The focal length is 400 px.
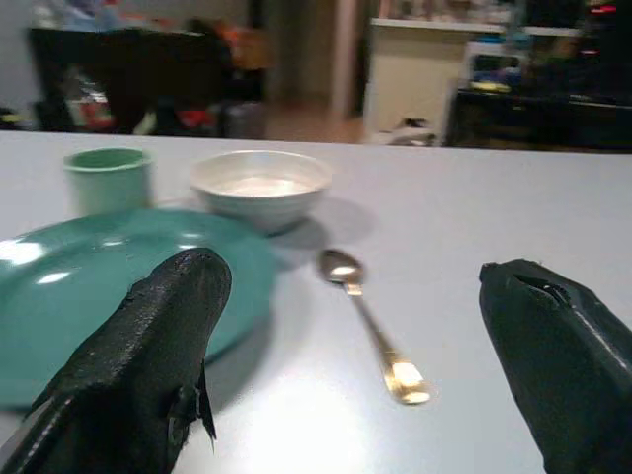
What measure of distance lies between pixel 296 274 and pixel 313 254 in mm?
39

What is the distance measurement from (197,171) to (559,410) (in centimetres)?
39.6

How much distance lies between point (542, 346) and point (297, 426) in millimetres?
182

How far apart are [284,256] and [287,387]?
15.7cm

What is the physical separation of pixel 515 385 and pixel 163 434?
6.8 cm

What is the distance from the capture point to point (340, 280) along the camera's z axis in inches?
13.92

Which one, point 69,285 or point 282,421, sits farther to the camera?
point 69,285

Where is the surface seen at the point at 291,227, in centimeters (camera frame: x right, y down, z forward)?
(-2.9, -0.9, 43.8)

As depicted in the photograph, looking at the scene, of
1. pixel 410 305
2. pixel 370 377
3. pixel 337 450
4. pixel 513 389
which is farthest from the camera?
pixel 410 305

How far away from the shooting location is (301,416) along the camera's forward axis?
23.3 centimetres

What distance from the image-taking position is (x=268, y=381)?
252 millimetres

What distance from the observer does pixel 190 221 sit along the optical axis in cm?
36.7

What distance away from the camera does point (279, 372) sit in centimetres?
26.0

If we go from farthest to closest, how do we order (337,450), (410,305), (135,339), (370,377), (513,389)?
(410,305) > (370,377) > (337,450) > (513,389) > (135,339)

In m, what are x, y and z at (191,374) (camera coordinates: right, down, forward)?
(-0.024, 0.026, 0.076)

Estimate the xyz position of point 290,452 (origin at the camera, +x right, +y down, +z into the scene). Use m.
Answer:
(-0.015, 0.114, 0.213)

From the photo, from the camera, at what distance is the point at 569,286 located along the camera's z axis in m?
0.075

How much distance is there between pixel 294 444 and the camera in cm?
21.7

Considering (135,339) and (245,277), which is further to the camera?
(245,277)

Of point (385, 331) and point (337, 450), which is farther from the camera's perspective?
point (385, 331)

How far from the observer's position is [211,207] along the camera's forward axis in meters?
0.381

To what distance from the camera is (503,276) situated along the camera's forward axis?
90 millimetres

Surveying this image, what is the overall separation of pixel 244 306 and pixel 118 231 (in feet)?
0.503
